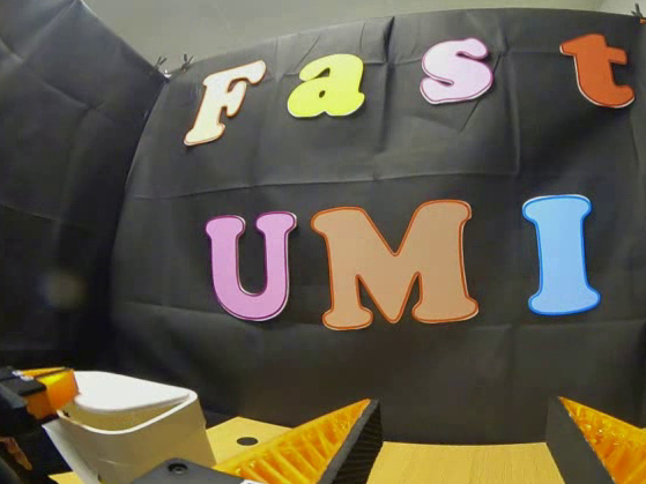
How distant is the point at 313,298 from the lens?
0.915 meters

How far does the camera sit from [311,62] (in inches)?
41.51

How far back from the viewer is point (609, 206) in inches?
27.30

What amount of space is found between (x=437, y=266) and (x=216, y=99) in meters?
0.905

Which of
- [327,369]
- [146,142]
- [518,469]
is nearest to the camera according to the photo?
[518,469]

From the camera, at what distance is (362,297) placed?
2.903ft

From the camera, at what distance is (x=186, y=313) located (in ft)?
3.325

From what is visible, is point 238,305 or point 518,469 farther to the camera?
point 238,305

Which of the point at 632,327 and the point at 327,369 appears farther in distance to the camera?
the point at 327,369

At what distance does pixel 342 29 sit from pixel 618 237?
1.066 metres

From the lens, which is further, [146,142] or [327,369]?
[146,142]

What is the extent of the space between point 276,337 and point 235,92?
829 millimetres

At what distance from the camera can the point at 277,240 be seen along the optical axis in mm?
954

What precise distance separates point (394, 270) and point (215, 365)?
22.80 inches

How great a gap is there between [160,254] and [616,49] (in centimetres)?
152.9

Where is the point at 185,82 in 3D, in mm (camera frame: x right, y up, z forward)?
(-552, 635, 1218)

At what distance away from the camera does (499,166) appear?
0.811m

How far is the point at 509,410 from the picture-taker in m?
0.716

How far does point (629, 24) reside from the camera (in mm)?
755

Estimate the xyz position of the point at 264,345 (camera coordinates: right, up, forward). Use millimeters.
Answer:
(-165, -292, 949)

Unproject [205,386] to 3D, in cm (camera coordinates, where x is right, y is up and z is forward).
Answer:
(-37.8, -45.1, 101.0)

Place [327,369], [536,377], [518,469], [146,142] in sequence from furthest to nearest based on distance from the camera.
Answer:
1. [146,142]
2. [327,369]
3. [536,377]
4. [518,469]

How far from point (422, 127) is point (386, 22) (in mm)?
474
